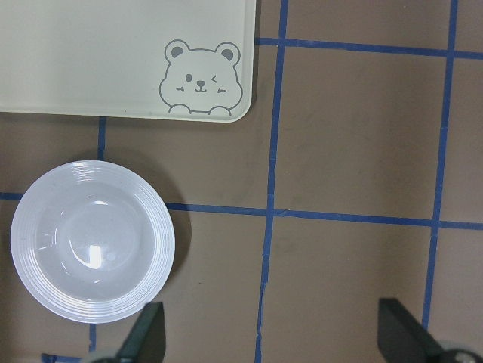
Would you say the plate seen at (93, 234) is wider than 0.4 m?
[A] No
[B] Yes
A
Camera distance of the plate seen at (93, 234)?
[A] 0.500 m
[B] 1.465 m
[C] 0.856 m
A
